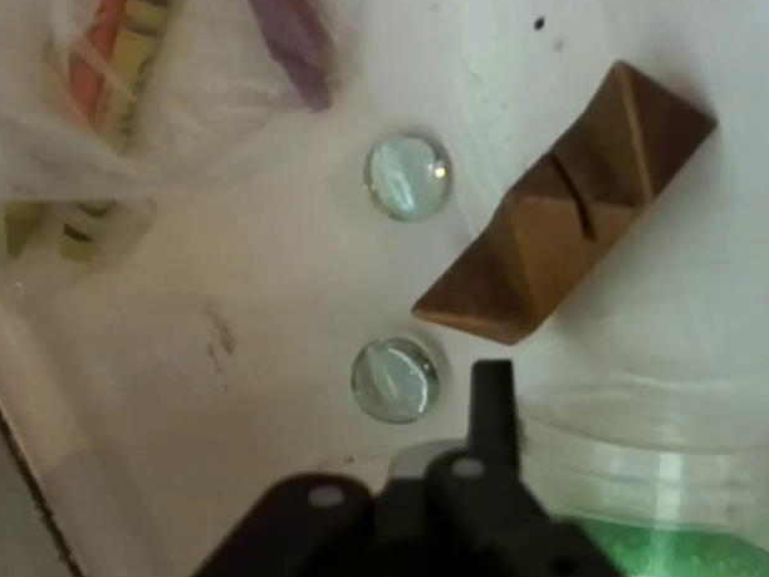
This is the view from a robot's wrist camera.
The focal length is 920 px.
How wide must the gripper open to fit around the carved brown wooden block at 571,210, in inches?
0.8 inches or so.
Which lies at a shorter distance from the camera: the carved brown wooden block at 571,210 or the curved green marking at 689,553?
That's the carved brown wooden block.
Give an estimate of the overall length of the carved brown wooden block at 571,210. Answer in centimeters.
It comes to about 5.9 centimeters.
